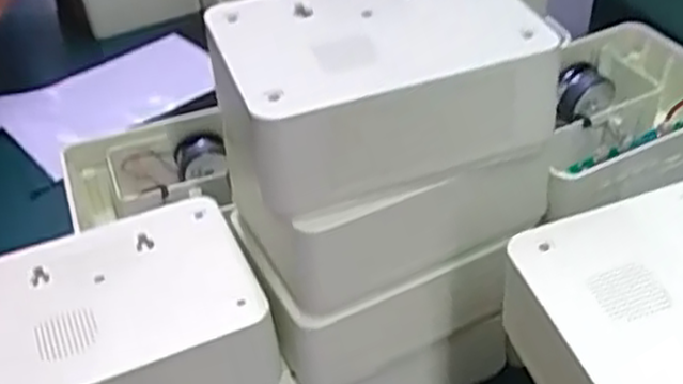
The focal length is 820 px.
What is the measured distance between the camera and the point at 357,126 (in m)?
0.33

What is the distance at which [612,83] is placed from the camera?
0.50m

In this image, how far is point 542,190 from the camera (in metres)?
0.40

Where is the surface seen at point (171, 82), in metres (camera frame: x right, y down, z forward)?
(-0.152, -0.098, 0.747)

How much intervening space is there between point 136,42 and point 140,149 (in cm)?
31.1

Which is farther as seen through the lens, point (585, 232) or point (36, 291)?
point (36, 291)

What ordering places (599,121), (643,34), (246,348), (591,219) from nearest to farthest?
(591,219) → (246,348) → (599,121) → (643,34)

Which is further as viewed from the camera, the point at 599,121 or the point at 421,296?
the point at 599,121

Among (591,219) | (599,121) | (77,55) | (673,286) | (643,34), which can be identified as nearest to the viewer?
(673,286)

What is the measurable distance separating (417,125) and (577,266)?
0.288ft

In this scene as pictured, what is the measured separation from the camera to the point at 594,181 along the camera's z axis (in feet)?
1.38

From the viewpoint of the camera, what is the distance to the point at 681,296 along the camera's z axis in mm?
308

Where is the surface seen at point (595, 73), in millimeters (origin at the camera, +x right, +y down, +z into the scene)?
(157, -73, 496)

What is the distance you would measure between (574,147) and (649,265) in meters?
0.13

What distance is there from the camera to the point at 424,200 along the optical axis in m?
0.37

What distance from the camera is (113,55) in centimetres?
78.1

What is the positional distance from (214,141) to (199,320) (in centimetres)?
18.3

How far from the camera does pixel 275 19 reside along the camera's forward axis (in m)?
0.38

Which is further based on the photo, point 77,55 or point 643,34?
point 77,55

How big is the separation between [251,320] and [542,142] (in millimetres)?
159

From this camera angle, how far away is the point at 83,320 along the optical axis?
1.304 feet

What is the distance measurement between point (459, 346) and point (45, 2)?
0.62m

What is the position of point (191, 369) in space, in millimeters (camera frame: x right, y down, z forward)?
(-69, 82, 383)
